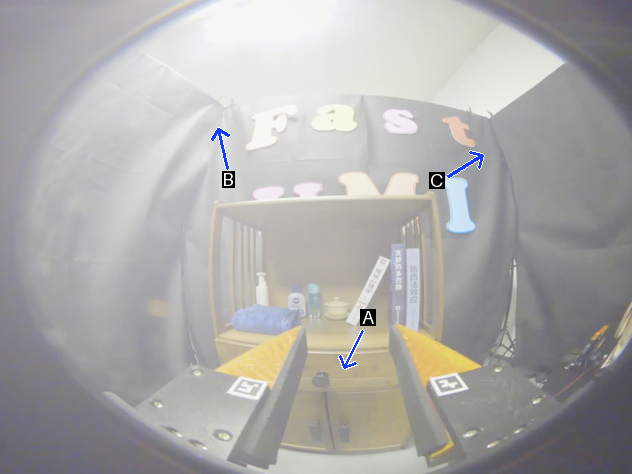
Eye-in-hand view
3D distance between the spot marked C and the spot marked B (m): 1.539
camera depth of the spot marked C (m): 0.865
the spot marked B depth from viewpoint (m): 1.045
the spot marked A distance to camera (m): 0.391
